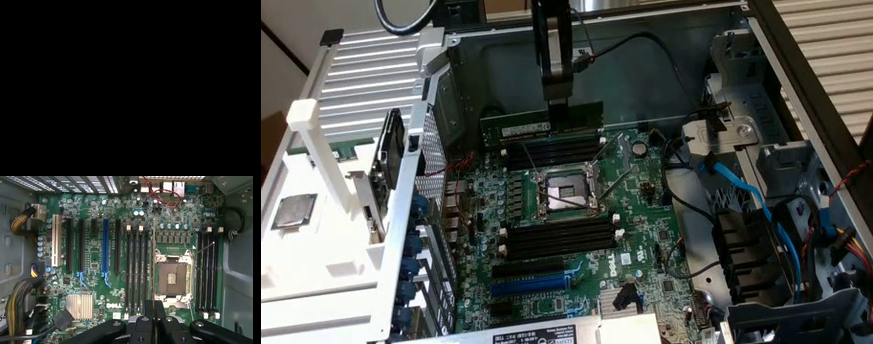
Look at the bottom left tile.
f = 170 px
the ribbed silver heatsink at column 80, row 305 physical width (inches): 1.8
